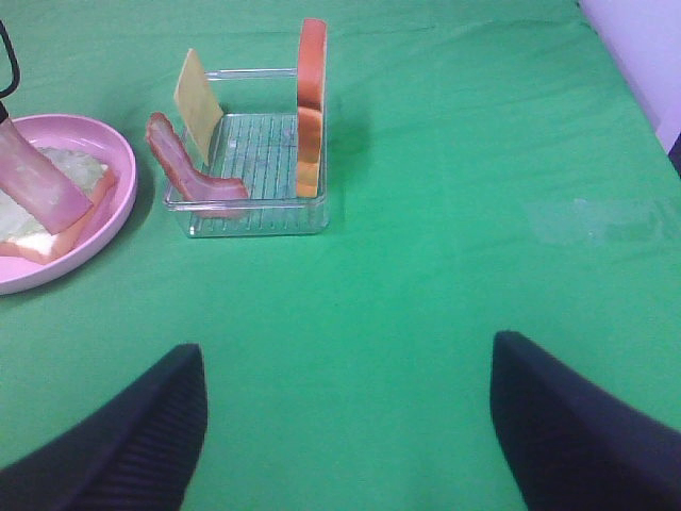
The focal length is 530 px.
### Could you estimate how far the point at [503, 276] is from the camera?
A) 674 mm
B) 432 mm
B

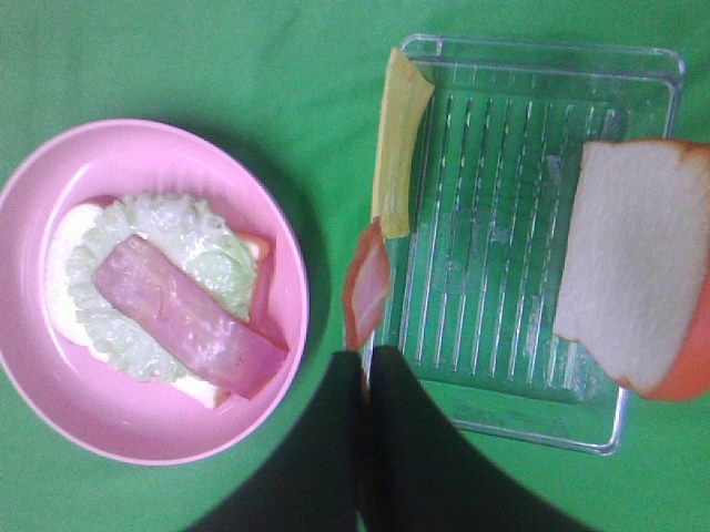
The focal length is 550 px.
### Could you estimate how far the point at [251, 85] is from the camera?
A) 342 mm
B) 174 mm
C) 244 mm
A

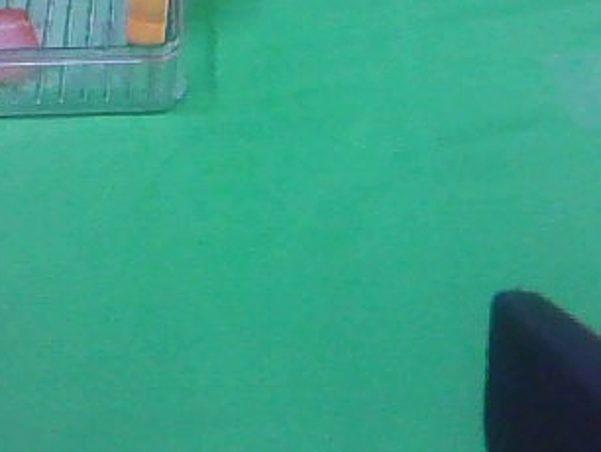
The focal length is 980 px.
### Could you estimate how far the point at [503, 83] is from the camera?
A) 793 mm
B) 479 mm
B

